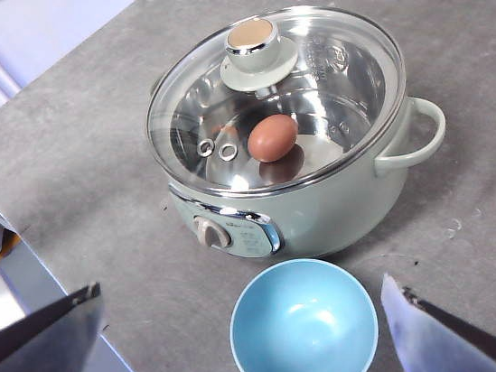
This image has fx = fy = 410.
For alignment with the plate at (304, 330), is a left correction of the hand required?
no
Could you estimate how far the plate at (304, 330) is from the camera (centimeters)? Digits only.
37.2
